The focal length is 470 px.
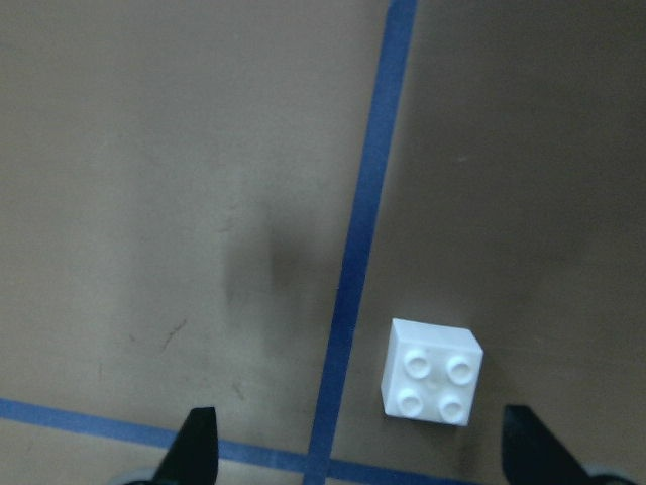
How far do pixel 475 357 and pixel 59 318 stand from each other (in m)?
0.170

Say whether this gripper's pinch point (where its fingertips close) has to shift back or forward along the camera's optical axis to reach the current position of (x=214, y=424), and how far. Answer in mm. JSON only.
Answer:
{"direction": "back", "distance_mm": 19}

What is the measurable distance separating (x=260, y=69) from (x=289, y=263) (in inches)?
2.92

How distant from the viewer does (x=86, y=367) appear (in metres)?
0.203

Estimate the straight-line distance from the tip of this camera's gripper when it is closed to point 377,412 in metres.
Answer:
0.045

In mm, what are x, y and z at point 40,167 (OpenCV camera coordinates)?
(-113, -29, 183)

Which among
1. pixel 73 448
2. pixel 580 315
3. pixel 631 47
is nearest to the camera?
pixel 631 47

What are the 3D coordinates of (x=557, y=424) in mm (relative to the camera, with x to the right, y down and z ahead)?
(98, 78, 198)

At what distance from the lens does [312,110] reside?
17.3 cm

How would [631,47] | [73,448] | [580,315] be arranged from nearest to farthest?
[631,47]
[580,315]
[73,448]

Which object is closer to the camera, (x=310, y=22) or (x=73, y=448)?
(x=310, y=22)

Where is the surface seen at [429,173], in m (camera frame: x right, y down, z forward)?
(0.039, -0.026, 0.176)

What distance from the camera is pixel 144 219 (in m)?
0.186

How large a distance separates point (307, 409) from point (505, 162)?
13.0 cm

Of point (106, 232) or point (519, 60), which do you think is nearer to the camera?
point (519, 60)

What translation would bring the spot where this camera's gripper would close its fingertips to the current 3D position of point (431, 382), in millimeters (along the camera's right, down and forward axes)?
(27, -7, 12)

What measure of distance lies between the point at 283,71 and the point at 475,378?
0.132 metres

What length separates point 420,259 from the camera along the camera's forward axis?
18.4cm

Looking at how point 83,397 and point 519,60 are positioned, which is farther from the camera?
point 83,397

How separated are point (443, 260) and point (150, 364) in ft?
0.430

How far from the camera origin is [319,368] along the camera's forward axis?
198mm

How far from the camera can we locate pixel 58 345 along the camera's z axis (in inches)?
7.91

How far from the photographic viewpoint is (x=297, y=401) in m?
0.202

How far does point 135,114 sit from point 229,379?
0.114 metres

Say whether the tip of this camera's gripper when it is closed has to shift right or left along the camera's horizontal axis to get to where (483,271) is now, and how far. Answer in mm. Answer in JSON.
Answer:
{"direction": "right", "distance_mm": 50}

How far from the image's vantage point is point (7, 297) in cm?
19.7

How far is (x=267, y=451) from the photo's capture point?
20.8 cm
